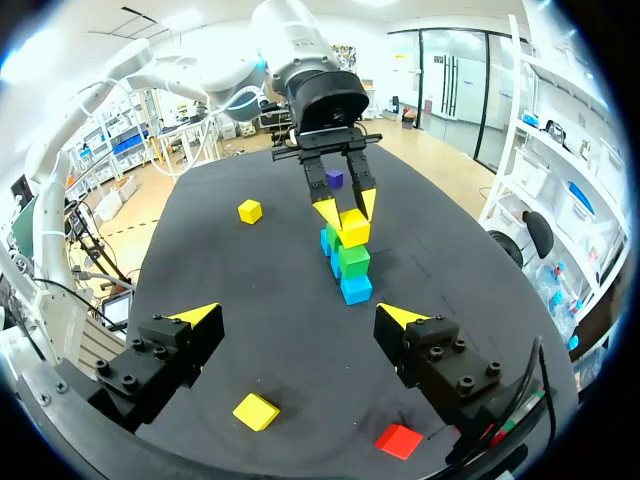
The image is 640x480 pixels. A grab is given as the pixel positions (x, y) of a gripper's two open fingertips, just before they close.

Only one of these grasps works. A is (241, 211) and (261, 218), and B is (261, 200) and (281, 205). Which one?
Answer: A

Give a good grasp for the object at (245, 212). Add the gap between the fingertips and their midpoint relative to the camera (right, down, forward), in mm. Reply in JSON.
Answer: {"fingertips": [[237, 212], [259, 223]], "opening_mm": 67, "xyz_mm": [-109, -29, 383]}

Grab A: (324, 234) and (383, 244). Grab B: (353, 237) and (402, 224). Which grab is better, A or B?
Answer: A

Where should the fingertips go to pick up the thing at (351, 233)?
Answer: [[325, 253], [377, 240]]

